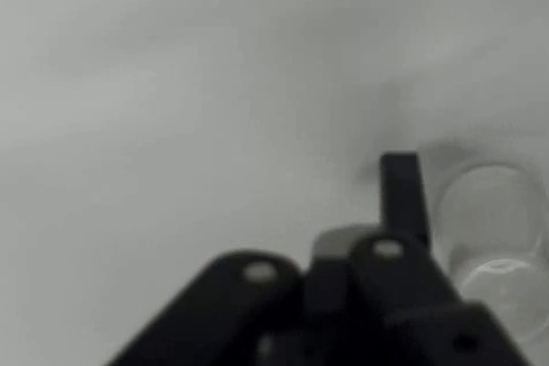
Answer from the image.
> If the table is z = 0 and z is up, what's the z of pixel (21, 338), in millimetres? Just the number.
0
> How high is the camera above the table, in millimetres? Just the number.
167
